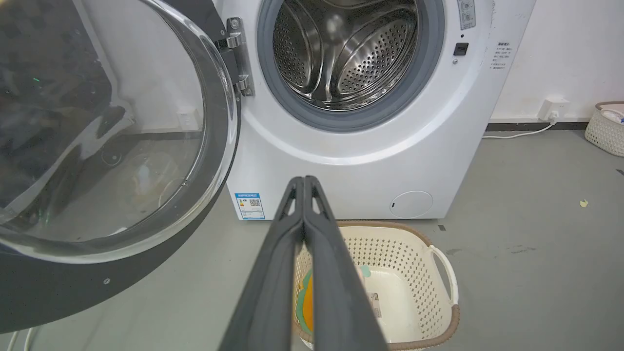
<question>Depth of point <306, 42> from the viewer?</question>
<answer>30 in</answer>
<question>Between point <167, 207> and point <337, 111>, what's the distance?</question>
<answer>15 in</answer>
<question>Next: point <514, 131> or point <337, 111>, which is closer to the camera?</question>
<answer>point <337, 111></answer>
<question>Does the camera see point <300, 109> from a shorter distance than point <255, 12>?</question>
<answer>no</answer>
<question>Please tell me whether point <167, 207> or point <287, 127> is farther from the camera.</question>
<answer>point <287, 127></answer>
